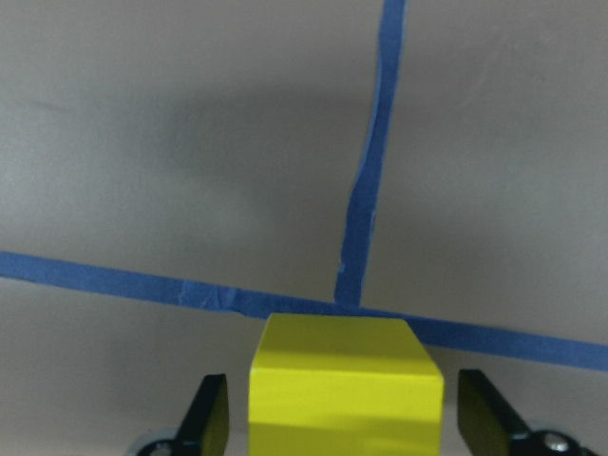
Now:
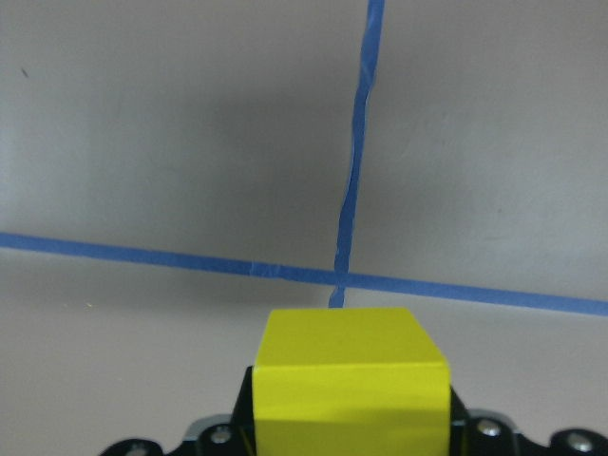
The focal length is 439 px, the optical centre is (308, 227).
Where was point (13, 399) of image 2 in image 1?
out of view
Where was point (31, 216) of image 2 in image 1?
out of view
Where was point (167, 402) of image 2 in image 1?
out of view
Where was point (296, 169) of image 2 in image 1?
[275, 82]
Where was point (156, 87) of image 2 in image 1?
out of view
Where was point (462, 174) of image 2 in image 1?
[585, 110]
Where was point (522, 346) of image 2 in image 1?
out of view
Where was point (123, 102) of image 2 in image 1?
out of view
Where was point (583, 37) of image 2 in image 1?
out of view
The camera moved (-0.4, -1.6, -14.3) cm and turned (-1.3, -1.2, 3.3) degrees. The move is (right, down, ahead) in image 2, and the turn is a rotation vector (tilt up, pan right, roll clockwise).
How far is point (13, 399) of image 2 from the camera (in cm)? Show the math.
In image 1: out of view, so can't triangulate
Depth by eye ≈ 31.8 cm
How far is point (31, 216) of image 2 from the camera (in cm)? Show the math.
In image 1: out of view, so can't triangulate
Depth by eye ≈ 30.4 cm
